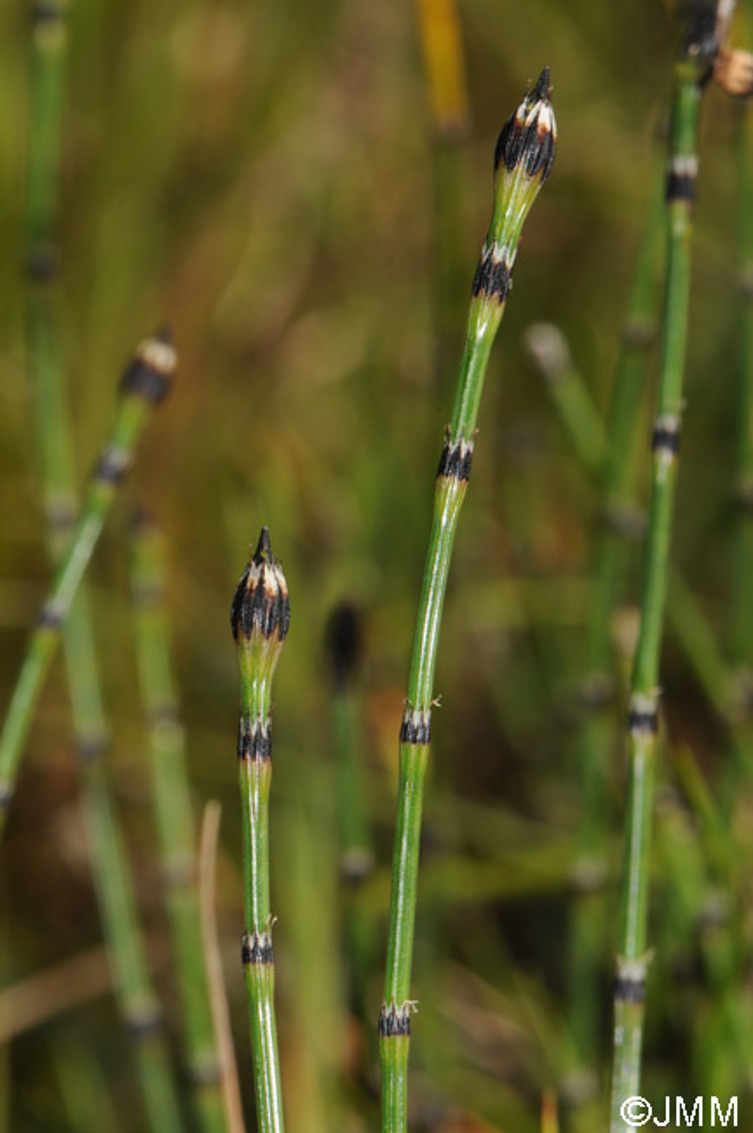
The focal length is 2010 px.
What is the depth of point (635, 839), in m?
0.163
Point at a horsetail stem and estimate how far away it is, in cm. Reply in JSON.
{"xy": [654, 562], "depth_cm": 16.5}
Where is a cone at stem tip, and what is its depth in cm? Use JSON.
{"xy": [260, 597], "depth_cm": 14.1}
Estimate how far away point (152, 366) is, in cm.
17.6
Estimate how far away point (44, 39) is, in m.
0.195
